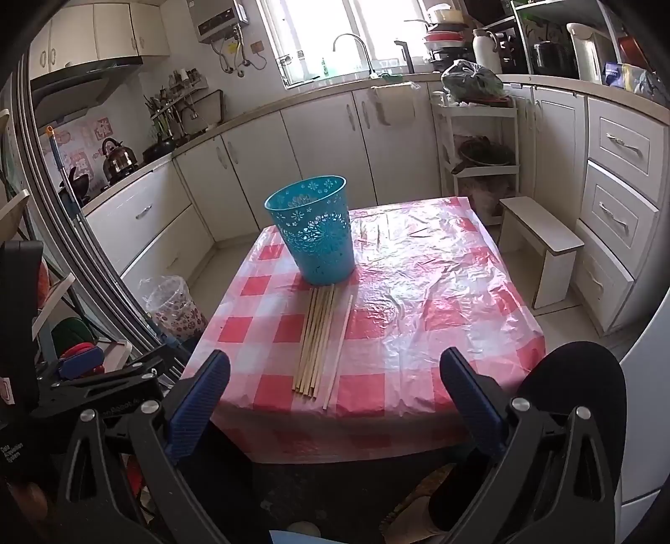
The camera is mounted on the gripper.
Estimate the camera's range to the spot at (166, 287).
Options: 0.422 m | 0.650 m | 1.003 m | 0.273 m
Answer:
1.003 m
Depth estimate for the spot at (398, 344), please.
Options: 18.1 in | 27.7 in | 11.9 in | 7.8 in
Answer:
11.9 in
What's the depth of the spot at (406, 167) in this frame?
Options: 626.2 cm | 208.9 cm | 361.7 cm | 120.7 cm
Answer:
120.7 cm
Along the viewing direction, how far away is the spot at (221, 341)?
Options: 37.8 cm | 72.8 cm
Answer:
37.8 cm
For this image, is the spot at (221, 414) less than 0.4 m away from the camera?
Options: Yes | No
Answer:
Yes
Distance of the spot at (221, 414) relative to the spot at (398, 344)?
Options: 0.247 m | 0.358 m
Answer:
0.247 m
